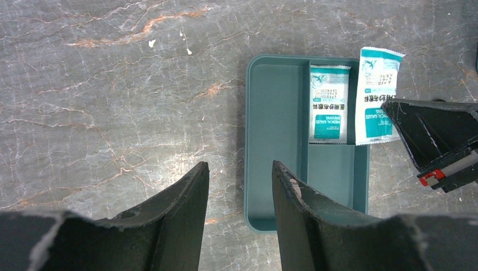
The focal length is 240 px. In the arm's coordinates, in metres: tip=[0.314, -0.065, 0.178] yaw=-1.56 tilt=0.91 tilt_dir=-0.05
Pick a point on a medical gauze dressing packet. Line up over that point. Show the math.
Medical gauze dressing packet: pixel (380, 60)
Going straight down, the gripper lands at: (230, 154)
Offset right in the image ≈ 0.154 m
Offset up in the image ≈ 0.099 m
Image right, in the arm's axes = (cos(yaw), sin(yaw)) = (cos(-1.56), sin(-1.56)) = (0.011, -1.000)
Image up, in the arm's axes = (-sin(yaw), cos(yaw)) = (1.000, 0.011)
Move = offset right × image right + offset up × image up = 0.154 × (0.011, -1.000) + 0.099 × (1.000, 0.011) = (0.101, -0.153) m
Goal = tip + move = (0.314, -0.065) + (0.101, -0.153) = (0.415, -0.218) m
Length of the move = √(0.101² + (-0.153)²) = 0.183 m
Already lined up (within 0.02 m)? 0.183 ≥ 0.02, so no
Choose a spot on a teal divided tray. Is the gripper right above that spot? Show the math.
Teal divided tray: pixel (331, 166)
Going straight down, the gripper lands at: (230, 154)
Offset right in the image ≈ 0.135 m
Offset up in the image ≈ -0.017 m
Image right, in the arm's axes = (cos(yaw), sin(yaw)) = (cos(-1.56), sin(-1.56)) = (0.011, -1.000)
Image up, in the arm's axes = (-sin(yaw), cos(yaw)) = (1.000, 0.011)
Move = offset right × image right + offset up × image up = 0.135 × (0.011, -1.000) + (-0.017) × (1.000, 0.011) = (-0.016, -0.135) m
Goal = tip + move = (0.314, -0.065) + (-0.016, -0.135) = (0.298, -0.200) m
Length of the move = √((-0.016)² + (-0.135)²) = 0.136 m
Lined up (within 0.02 m)? 0.136 ≥ 0.02, so no
